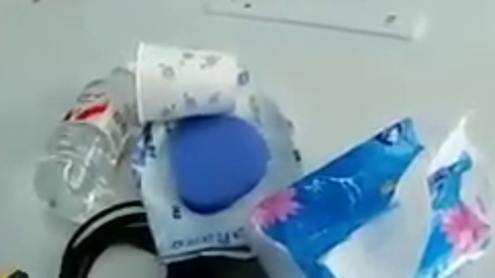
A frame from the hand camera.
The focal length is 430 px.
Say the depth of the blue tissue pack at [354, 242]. about 19.3 cm
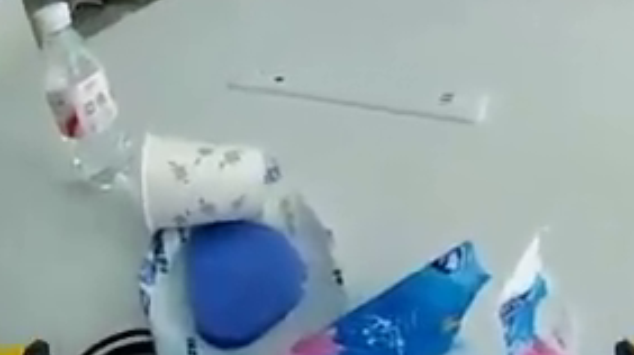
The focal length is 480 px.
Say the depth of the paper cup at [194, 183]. about 31.4 cm
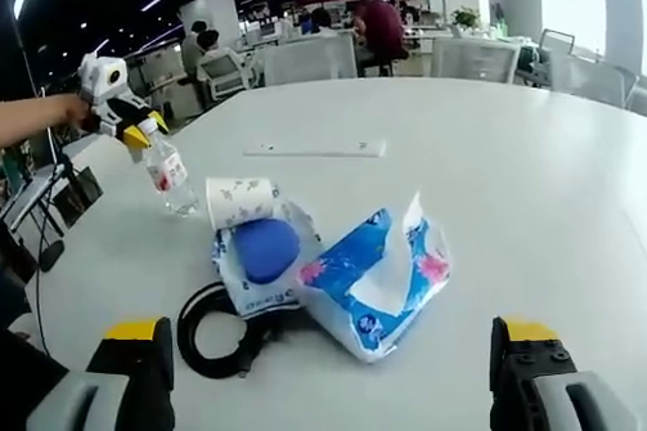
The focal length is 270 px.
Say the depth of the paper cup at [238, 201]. about 33.4 cm
